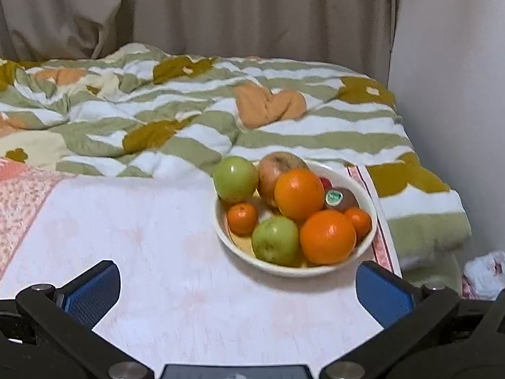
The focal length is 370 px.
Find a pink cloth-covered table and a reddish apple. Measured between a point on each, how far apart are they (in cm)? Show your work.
Pink cloth-covered table: pixel (150, 249), depth ≈ 43.1 cm
Reddish apple: pixel (277, 169), depth ≈ 44.6 cm
Difference across the image ≈ 18.0 cm
Depth difference = 44.6 − 43.1 = 1.5 cm
Straight-line distance = √(difference across the image² + depth difference²) = √(18.0² + 1.5²) = 18.1 cm
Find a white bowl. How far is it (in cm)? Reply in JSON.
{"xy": [371, 225], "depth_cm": 40.0}
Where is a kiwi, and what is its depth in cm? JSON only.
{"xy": [341, 199], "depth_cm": 43.0}
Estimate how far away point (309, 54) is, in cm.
155.7
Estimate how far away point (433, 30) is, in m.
1.007
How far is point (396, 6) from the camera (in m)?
1.246
